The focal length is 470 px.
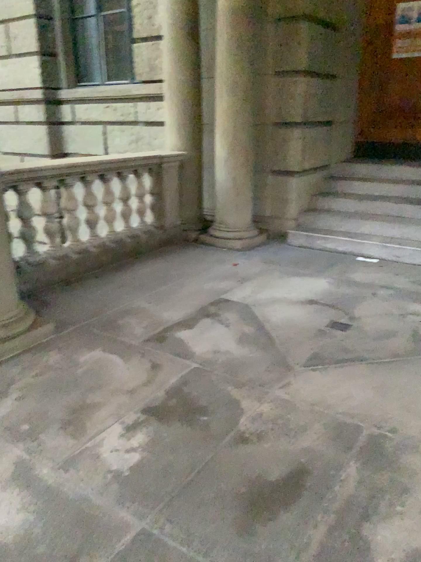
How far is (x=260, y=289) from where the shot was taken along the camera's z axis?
389cm

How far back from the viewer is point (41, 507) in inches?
68.3

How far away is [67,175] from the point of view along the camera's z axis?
13.2ft

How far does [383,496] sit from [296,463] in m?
0.35

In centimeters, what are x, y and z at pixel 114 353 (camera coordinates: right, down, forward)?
(-59, 48, 286)

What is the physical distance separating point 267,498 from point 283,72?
14.6ft

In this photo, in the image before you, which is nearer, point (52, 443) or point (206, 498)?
point (206, 498)

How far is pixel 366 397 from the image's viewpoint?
241 centimetres

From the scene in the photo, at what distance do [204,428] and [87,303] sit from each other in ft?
5.85

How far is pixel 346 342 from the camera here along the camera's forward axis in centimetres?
300

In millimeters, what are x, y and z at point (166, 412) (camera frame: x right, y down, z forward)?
(-211, 677, 2287)

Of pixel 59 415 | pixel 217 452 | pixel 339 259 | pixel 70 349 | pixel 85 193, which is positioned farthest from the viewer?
pixel 339 259

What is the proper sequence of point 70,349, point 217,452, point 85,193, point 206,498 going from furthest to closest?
point 85,193
point 70,349
point 217,452
point 206,498

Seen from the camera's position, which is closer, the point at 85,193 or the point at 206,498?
the point at 206,498

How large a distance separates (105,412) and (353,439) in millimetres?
1175

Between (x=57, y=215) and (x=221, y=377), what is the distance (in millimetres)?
2300

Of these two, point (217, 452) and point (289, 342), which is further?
point (289, 342)

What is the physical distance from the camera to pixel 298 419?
7.33 feet

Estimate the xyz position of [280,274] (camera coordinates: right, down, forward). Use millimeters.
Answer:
(649, -4, 4246)

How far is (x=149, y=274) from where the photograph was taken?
425 centimetres

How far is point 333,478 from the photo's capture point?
6.09 feet

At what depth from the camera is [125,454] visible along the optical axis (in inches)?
78.7

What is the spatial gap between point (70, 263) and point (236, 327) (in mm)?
1783
